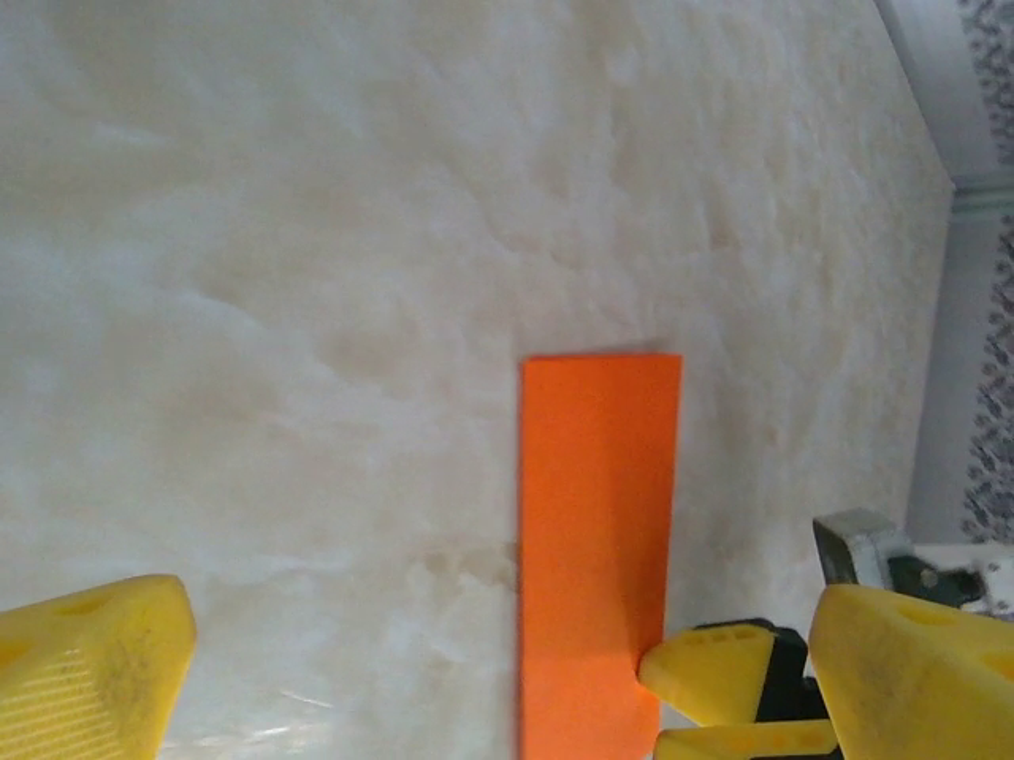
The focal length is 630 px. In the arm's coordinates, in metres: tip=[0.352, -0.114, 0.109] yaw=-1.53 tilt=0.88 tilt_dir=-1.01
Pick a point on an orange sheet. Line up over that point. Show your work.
Orange sheet: pixel (596, 412)
Going straight down, the gripper lands at: (235, 501)
Gap right in the image: about 0.150 m
Gap up in the image: about 0.013 m
Image right, in the arm's axes = (cos(yaw), sin(yaw)) = (cos(-1.53), sin(-1.53)) = (0.041, -0.999)
Image up, in the arm's axes = (-sin(yaw), cos(yaw)) = (0.999, 0.041)
Move = gap right * image right + gap up * image up = 0.150 * (0.041, -0.999) + 0.013 * (0.999, 0.041) = (0.019, -0.149) m
New position = tip + move = (0.352, -0.114) + (0.019, -0.149) = (0.371, -0.263) m
Distance to move = sqrt(0.019^2 + (-0.149)^2) = 0.150 m
Already lined up (within 0.02 m)? 0.150 >= 0.02, so no
